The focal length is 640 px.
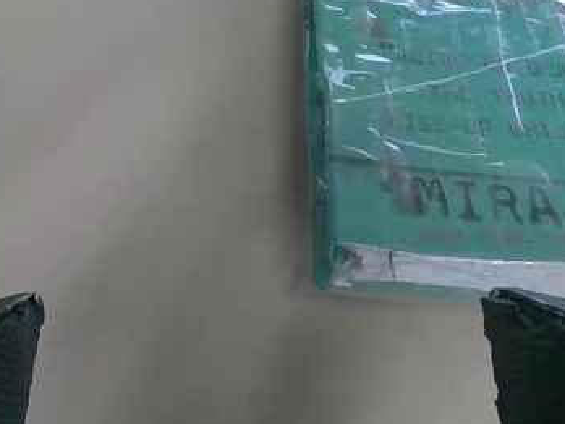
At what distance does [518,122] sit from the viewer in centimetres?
17.9

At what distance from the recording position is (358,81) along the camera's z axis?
18.0cm

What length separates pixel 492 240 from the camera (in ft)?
0.517

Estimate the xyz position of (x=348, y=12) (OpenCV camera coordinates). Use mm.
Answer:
(19, -59, 196)

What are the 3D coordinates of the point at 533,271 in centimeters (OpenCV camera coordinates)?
(5.9, 1.4, 15.9)

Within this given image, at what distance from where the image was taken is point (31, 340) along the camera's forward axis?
0.303ft

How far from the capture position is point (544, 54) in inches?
7.66

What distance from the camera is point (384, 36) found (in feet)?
0.628

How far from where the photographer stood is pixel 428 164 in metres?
0.166

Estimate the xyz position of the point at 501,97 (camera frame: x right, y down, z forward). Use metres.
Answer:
(0.059, -0.031, 0.183)

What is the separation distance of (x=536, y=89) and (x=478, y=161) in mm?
33

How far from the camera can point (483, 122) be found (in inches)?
6.96

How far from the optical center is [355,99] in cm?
17.6
